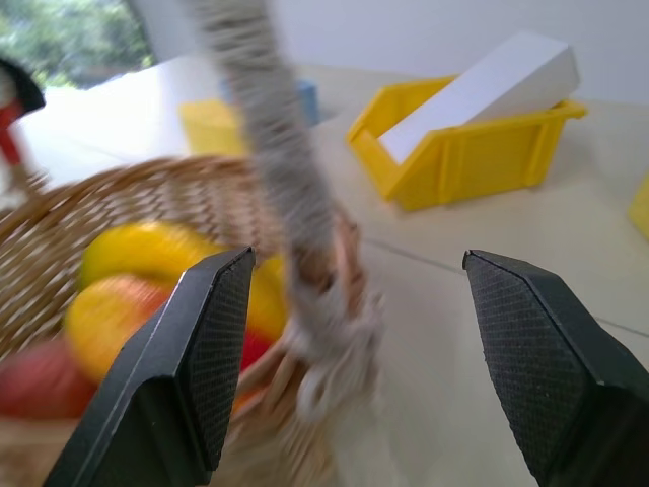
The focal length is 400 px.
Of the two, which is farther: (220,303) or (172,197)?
(172,197)

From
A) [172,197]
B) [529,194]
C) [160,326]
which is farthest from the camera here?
[529,194]

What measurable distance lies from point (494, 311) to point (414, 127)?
318mm

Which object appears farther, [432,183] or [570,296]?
[432,183]

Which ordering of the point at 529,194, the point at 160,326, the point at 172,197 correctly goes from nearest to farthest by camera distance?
the point at 160,326
the point at 172,197
the point at 529,194

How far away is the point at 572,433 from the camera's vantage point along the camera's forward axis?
0.198 ft

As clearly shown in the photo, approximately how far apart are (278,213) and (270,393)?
0.05 m

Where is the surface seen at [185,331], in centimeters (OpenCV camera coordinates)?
(-2.1, 1.4, 6.4)

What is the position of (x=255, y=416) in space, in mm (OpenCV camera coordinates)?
(-18, 48, 110)

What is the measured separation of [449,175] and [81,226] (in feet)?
0.93

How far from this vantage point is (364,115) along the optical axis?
1.341 feet

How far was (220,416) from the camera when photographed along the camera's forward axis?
0.07 metres

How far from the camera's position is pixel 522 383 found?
73 millimetres

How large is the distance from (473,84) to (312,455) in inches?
13.67

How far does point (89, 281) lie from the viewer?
0.712 ft

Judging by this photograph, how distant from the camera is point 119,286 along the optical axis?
0.19 metres

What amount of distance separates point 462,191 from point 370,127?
117mm

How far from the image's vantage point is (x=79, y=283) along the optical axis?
227mm

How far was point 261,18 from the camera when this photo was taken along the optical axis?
0.08 meters

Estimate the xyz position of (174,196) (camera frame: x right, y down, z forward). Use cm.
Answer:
(-9.6, -3.1, 26.5)

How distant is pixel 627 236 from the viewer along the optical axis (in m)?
0.32

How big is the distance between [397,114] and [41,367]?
37.4cm

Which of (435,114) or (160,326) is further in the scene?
(435,114)
